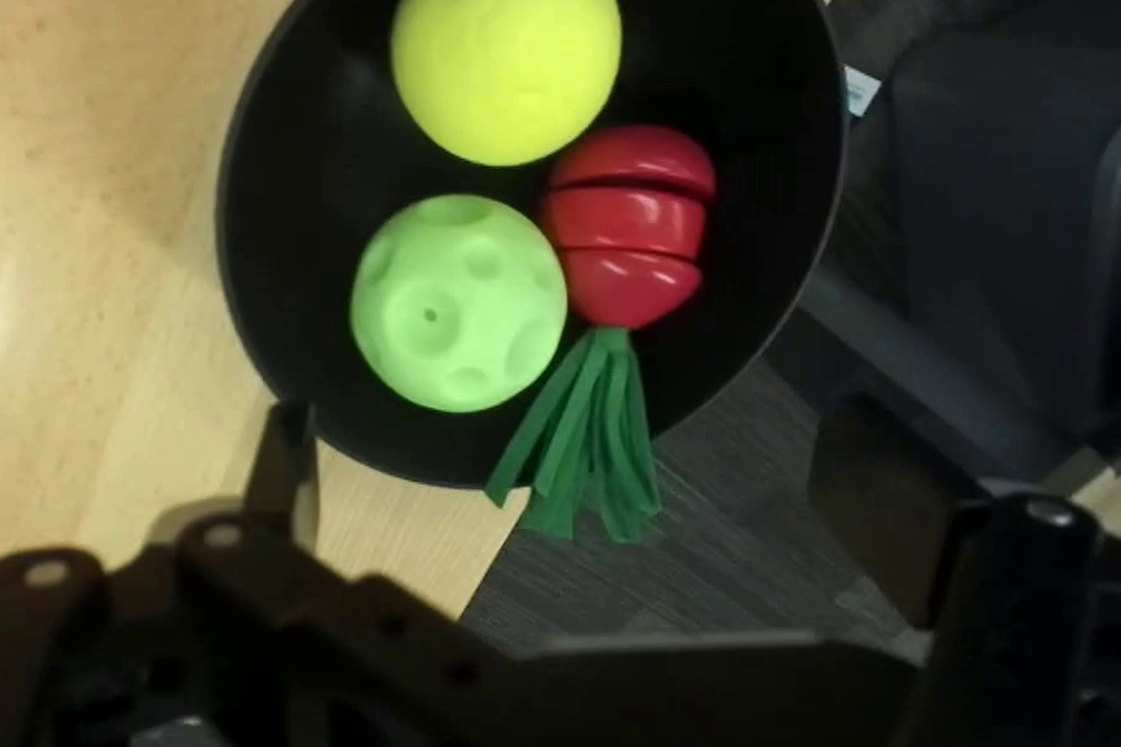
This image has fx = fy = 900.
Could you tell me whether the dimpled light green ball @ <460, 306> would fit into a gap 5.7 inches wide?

Yep.

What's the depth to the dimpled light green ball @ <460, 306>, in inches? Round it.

10 inches.

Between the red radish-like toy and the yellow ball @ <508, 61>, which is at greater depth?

The red radish-like toy.

